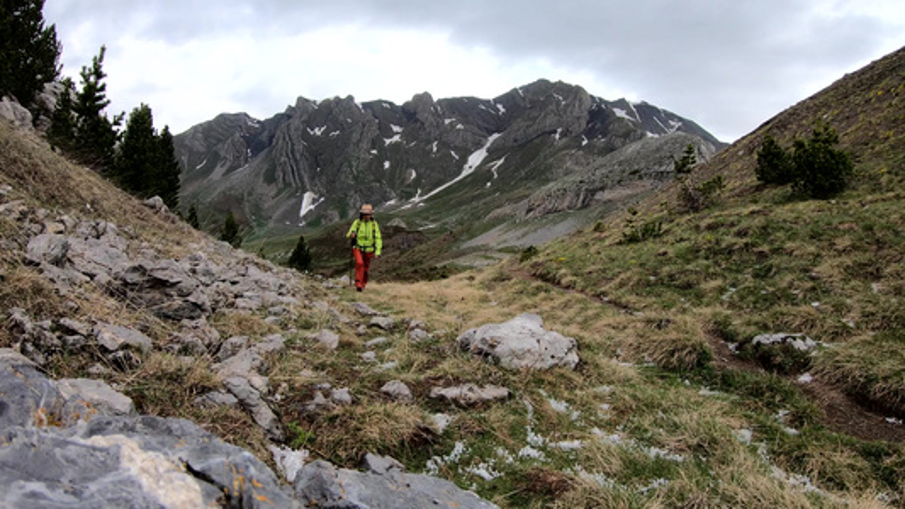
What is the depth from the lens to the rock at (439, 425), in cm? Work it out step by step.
Edges: (425, 420), (453, 420)
Real span across the view ≈ 33.1 cm
Apparent span = 453 - 425 = 28 px
Focal length ≈ 430 px
Distance from the camera = focal length · real span / apparent span = 430 · 33.1 / 28 = 508.3 cm
